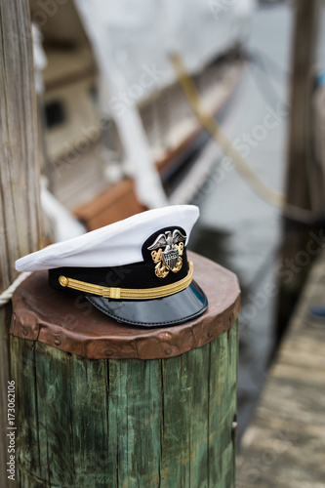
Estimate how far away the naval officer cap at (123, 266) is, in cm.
161.7
